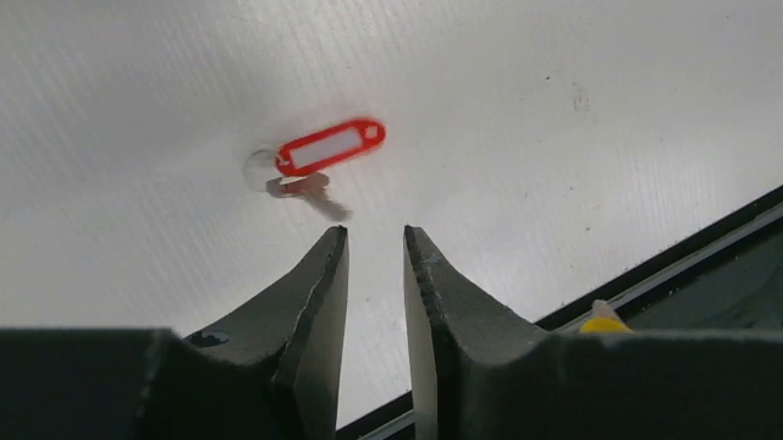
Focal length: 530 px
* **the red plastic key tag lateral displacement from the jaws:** 2.0 cm to the left
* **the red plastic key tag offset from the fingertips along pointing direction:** 7.7 cm
